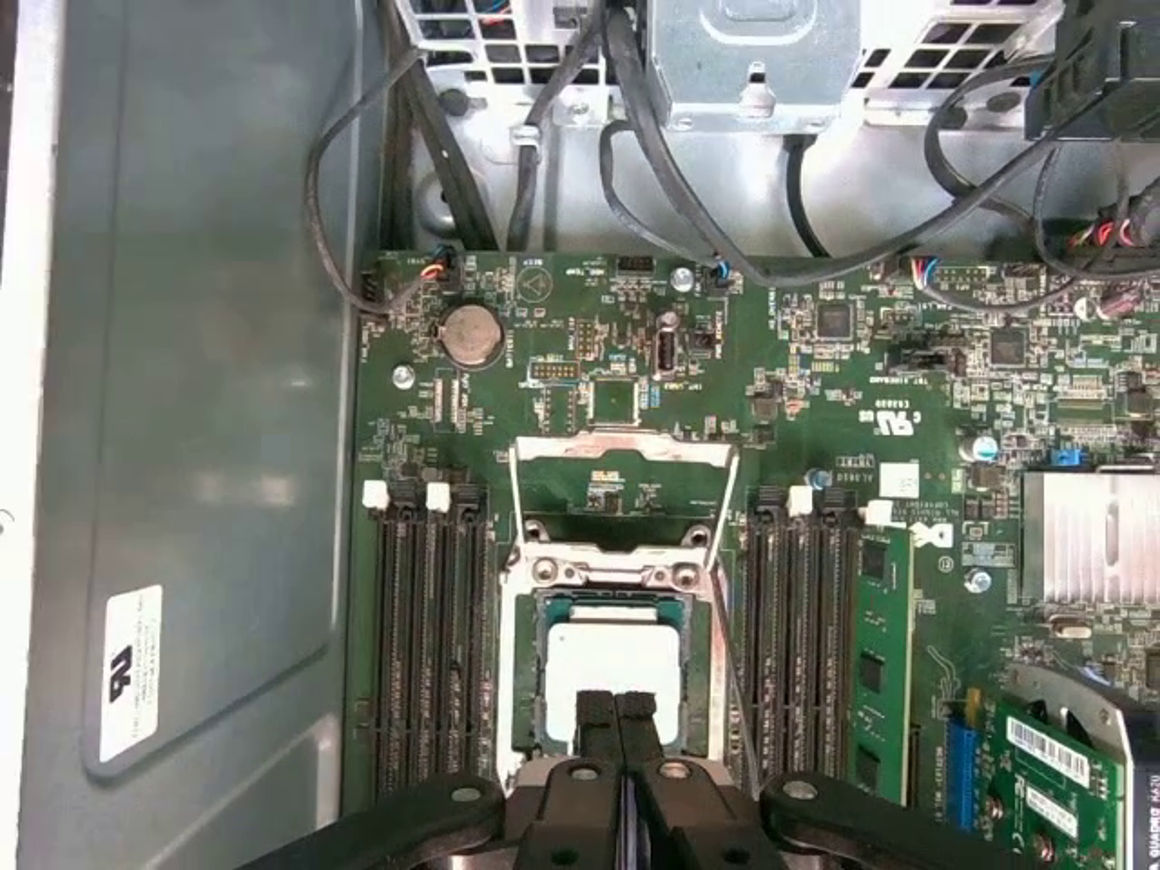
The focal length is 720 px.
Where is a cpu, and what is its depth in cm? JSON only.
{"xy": [608, 662], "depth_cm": 23.3}
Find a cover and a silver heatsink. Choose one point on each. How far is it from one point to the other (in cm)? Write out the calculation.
Cover: at (617, 568), depth ≈ 23.5 cm
Silver heatsink: at (1088, 533), depth ≈ 22.7 cm
Difference across the image ≈ 15.0 cm
Depth difference = 23.5 - 22.7 = 0.8 cm
Total distance = √(difference across the image² + depth difference²) = √(15.0² + 0.8²) = 15.0 cm
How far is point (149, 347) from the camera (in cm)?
13.9
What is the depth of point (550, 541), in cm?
24.0
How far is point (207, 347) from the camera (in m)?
0.160
